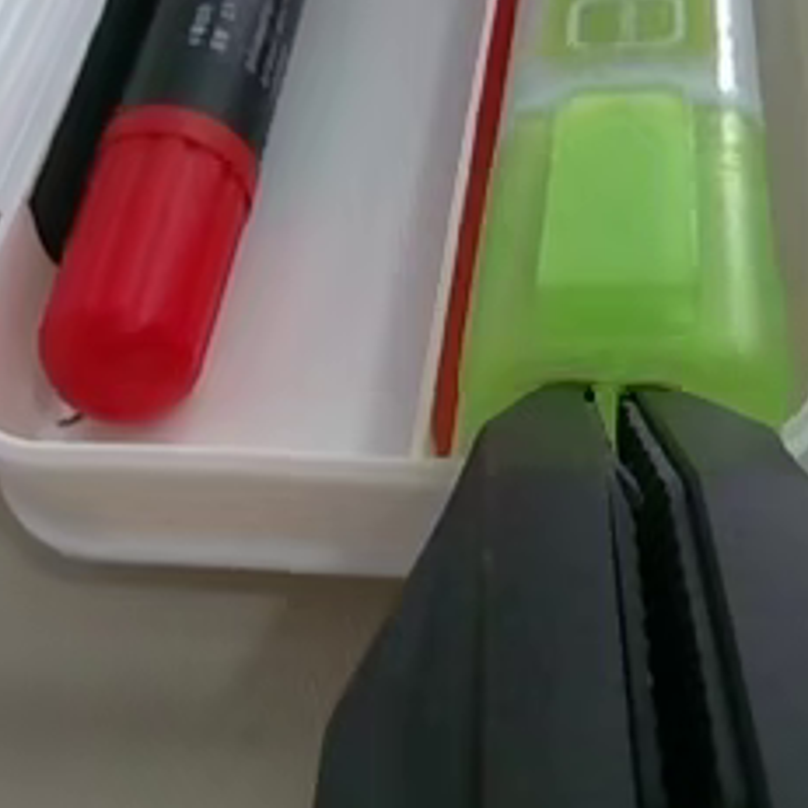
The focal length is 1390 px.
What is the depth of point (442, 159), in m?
0.164
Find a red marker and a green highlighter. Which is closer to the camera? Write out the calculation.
Red marker: at (152, 246), depth ~ 14.0 cm
Green highlighter: at (627, 264), depth ~ 11.3 cm
Depths: 11.3 < 14.0
Closer to the camera: green highlighter
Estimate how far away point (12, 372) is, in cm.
14.0
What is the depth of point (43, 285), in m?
0.147
